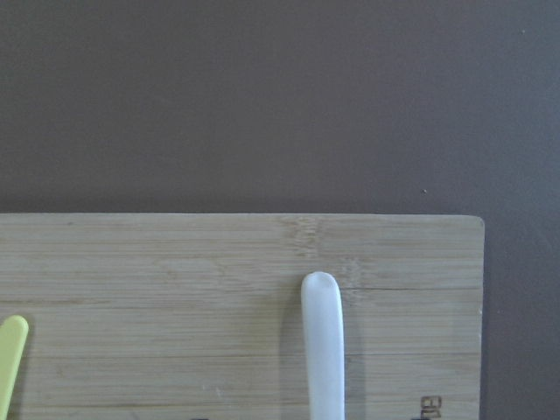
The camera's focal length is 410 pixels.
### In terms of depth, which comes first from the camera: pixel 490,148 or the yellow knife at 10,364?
yellow knife at 10,364

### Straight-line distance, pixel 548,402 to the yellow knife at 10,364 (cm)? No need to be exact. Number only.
26

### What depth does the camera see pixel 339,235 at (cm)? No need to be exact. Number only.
19

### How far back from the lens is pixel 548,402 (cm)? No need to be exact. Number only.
21

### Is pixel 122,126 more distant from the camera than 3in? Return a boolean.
true

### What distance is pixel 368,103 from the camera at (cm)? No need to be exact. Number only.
20

